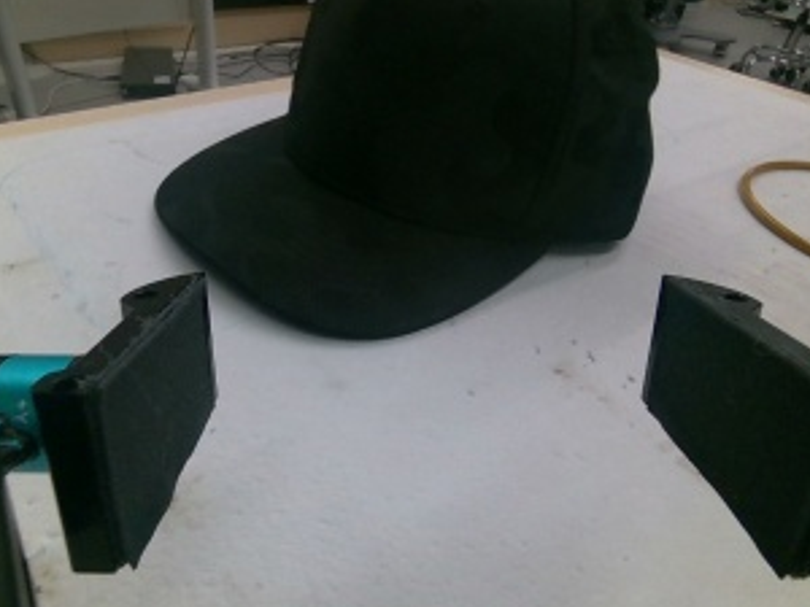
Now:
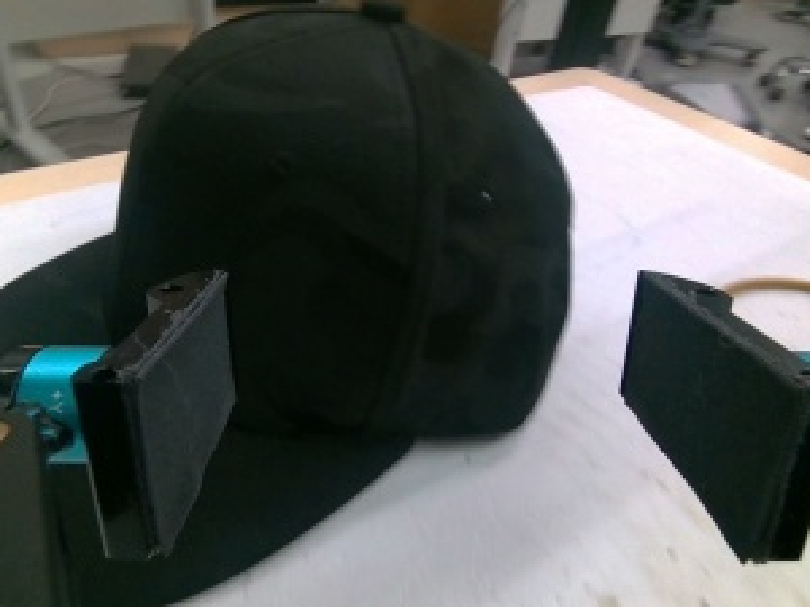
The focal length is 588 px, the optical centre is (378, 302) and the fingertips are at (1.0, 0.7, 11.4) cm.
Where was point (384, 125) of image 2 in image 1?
out of view
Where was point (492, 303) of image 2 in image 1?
[615, 123]
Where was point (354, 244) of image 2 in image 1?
[527, 69]
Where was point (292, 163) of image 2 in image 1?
[485, 3]
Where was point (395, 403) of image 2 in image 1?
[549, 195]
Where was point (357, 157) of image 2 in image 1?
[528, 6]
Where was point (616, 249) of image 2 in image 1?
[660, 144]
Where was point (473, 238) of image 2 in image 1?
[604, 72]
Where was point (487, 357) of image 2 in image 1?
[610, 168]
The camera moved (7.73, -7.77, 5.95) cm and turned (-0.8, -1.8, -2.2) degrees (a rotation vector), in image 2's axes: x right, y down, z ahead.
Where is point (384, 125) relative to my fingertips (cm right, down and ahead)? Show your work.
Same point in image 1: out of view, so can't triangulate
Depth by eye ≈ 16.9 cm
Right of the camera = (x − centre x) × depth / focal length = (384 − 378) × 16.9 / 588 = 0.2 cm
Down from the camera = (y − centre y) × depth / focal length = (125 − 302) × 16.9 / 588 = -5.1 cm
From the fingertips = (right, down, depth) − fingertips = (0.2, -5.1, 16.9) − (1.0, 0.7, 11.4) = (-0.8, -5.8, 5.5) cm
Between the fingers? no
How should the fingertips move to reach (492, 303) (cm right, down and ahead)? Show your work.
Same point in image 1: (615, 123)
Lens distortion: small
Without the rotation = (615, 123) rotated by (0.8, 1.8, 2.2) degrees = (645, 121)
Disparity in y = 121 − 303 = -182 px
Pixels from centre = 121 − 302 = -181 px
Depth = (focal length × move down − pixels from centre × move ahead) / disparity = (588 × (-7.77) − (-181) × 5.95) / (-182) = (-4568.76 − (-1076.95)) / (-182) = -3491.81 / (-182) = 19.2 cm
Right of the camera = (x − centre x) × depth / focal length = (492 − 378) × 19.2 / 588 = 3.7 cm
Down from the camera = (y − centre y) × depth / focal length = (303 − 302) × 19.2 / 588 = 0.0 cm
From the fingertips = (right, down, depth) − fingertips = (3.7, 0.0, 19.2) − (1.0, 0.7, 11.4) = (2.7, -0.7, 7.8) cm
Between the fingers? no
